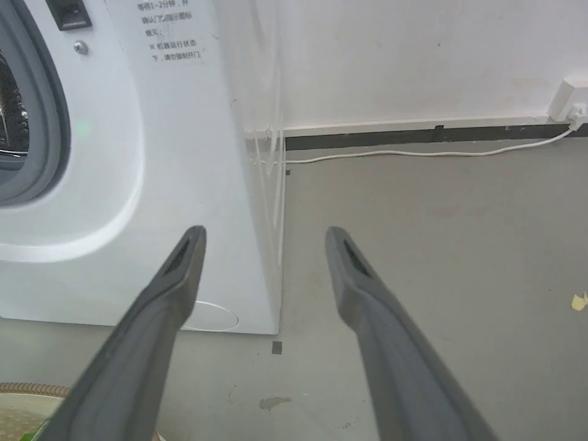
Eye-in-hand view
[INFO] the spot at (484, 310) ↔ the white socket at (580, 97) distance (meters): 0.557
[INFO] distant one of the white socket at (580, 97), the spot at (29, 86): white socket at (580, 97)
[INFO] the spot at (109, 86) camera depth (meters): 0.197
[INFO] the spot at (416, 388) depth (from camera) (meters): 0.065
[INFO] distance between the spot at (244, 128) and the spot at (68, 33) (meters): 0.128
